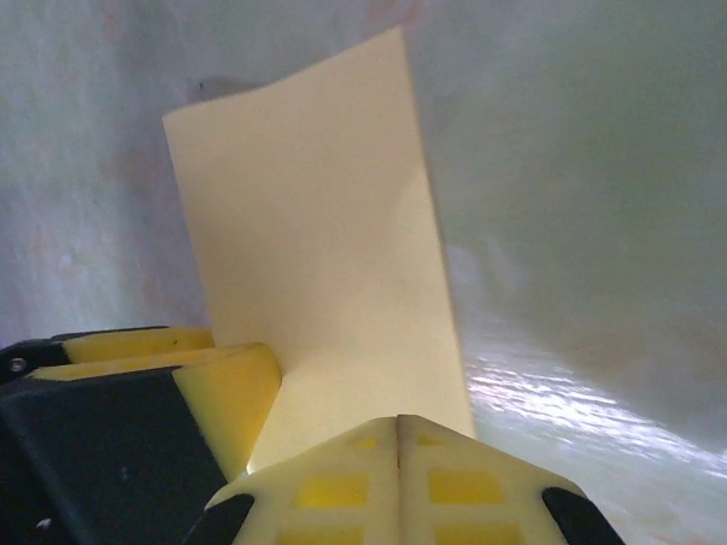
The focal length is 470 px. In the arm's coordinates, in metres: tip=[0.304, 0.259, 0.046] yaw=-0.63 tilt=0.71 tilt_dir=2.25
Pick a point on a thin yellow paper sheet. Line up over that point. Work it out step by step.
Thin yellow paper sheet: at (302, 170)
Where the gripper would land: (480, 375)
Gap right in the picture ~ -0.058 m
Gap up in the picture ~ 0.048 m
Picture right, in the arm's axes = (cos(yaw), sin(yaw)) = (cos(-0.63), sin(-0.63)) = (0.808, -0.589)
Picture up, in the arm's axes = (-sin(yaw), cos(yaw)) = (0.589, 0.808)
Move = gap right * picture right + gap up * picture up = -0.058 * (0.808, -0.589) + 0.048 * (0.589, 0.808) = (-0.019, 0.073) m
New position = tip + move = (0.304, 0.259) + (-0.019, 0.073) = (0.285, 0.332) m
Distance to move = sqrt((-0.019)**2 + 0.073**2) = 0.075 m
Lined up before the move (within 0.02 m)? 0.075 >= 0.02, so no
